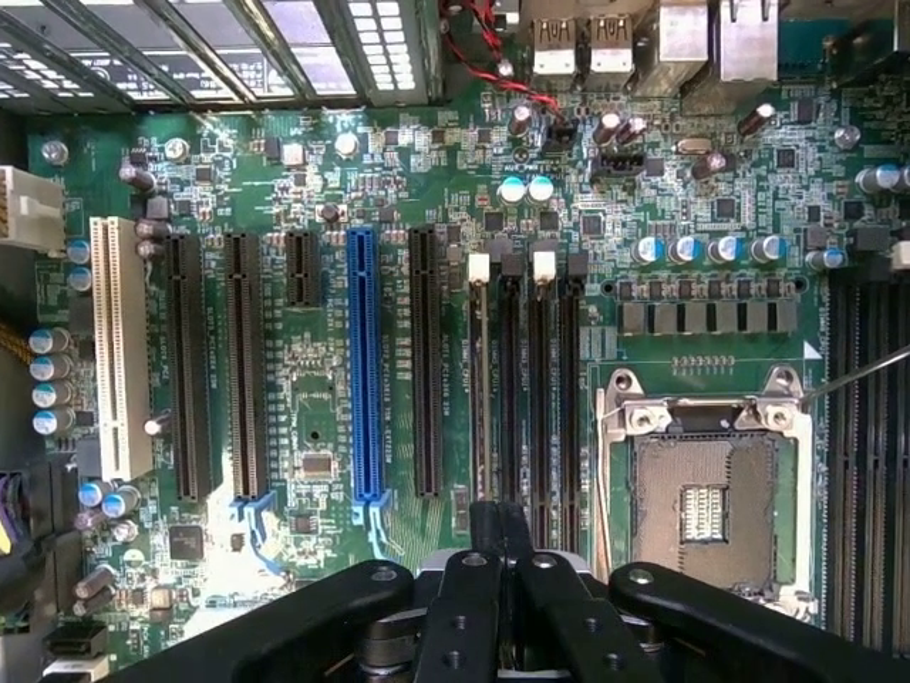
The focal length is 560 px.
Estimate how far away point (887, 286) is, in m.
0.187
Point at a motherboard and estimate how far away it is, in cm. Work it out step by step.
Location: (393, 316)
Endpoints: (73, 391), (827, 342)
Size in pixels = √((827 − 73)² + (391 − 342)²) = 756 px
Actual size ≈ 26.3 cm
Depth = focal length × actual size ÷ size in pixels = 560 × 26.3 ÷ 756 = 19.5 cm
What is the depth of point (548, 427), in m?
0.192
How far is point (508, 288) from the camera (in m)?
0.185
